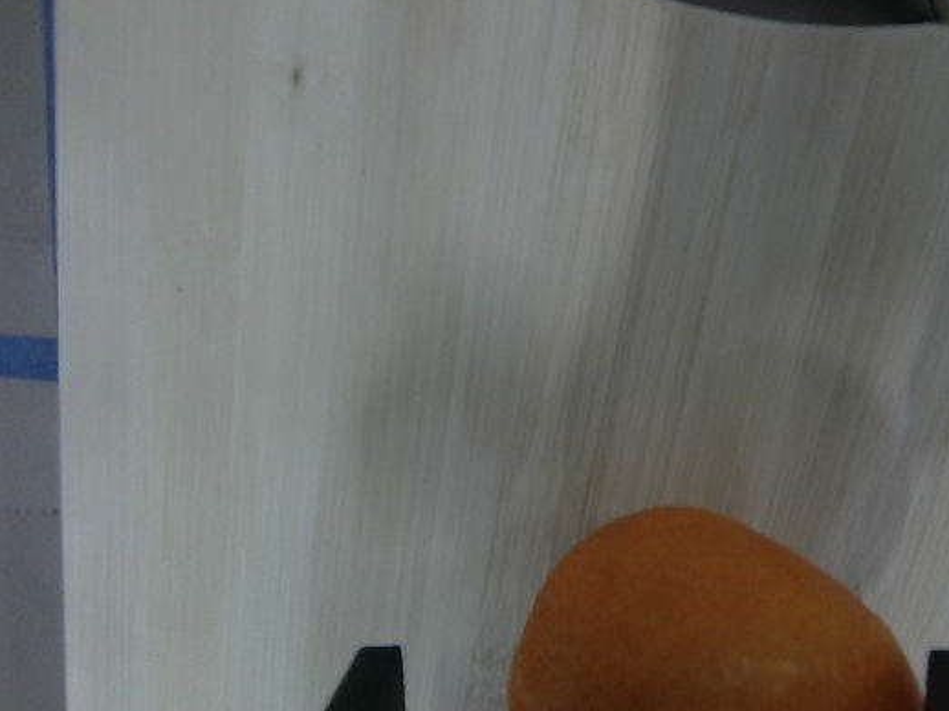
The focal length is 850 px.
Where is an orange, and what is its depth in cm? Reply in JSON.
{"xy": [697, 662], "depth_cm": 14.0}
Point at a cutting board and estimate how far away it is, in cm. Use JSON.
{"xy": [471, 250], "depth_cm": 17.1}
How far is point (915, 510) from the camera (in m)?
0.20
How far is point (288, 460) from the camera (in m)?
0.18
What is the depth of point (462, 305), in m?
0.17
